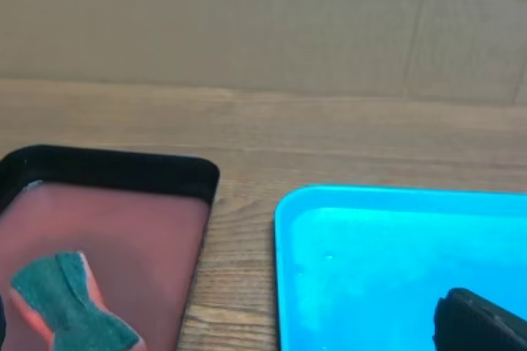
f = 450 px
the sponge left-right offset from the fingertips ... left: 7 cm
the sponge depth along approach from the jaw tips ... 10 cm
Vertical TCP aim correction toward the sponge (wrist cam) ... down
